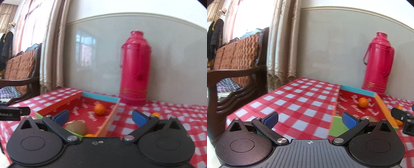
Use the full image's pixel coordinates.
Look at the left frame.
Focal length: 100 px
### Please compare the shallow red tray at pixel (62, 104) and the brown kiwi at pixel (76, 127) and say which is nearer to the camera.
brown kiwi

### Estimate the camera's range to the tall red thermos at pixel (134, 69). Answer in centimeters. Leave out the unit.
39.0

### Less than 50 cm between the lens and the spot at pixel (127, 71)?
yep

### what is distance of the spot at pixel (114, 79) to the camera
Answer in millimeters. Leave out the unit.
600

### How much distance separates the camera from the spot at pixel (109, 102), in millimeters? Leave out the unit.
370

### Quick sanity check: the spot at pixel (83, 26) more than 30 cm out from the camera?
yep

